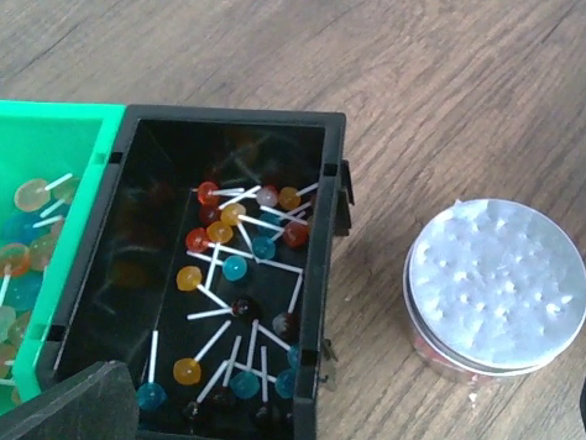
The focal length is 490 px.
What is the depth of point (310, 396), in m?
0.193
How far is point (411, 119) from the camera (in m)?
0.342
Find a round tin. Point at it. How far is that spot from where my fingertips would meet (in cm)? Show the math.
Where the fingertips would meet: pixel (359, 388), depth ≈ 9.5 cm
Round tin: pixel (495, 276), depth ≈ 22.3 cm
Ahead = object depth - fingertip depth = 22.3 - 9.5 = 12.8 cm
Right of the fingertips ≈ 6.3 cm
Down from the fingertips ≈ -0.5 cm
Distance = √(ahead² + right² + down²) = √(12.8² + 6.3² + (-0.5)²) = 14.3 cm
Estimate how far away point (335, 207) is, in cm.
23.0
